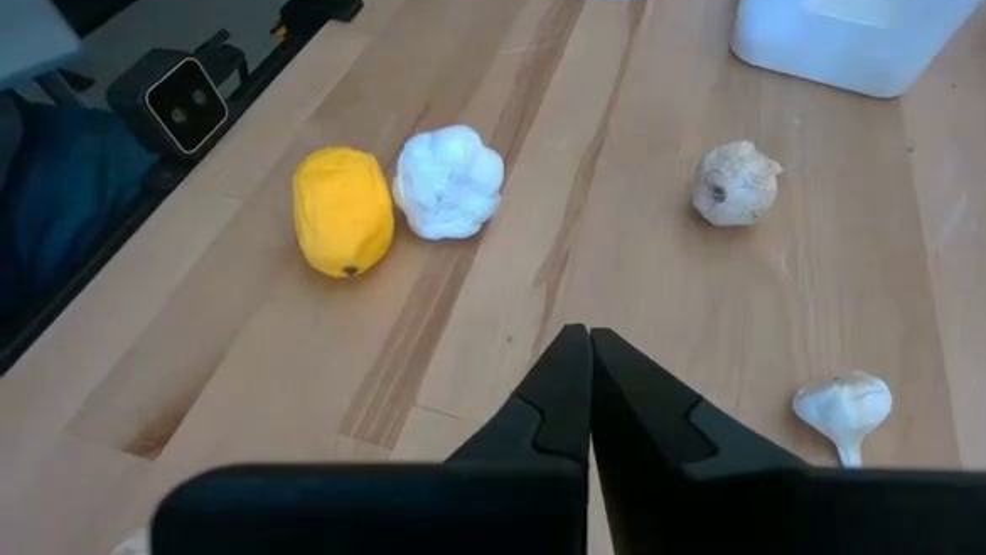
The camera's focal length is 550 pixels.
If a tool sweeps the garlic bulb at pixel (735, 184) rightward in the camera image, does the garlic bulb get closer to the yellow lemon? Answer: No
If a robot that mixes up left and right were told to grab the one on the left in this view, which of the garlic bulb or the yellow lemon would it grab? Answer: The garlic bulb
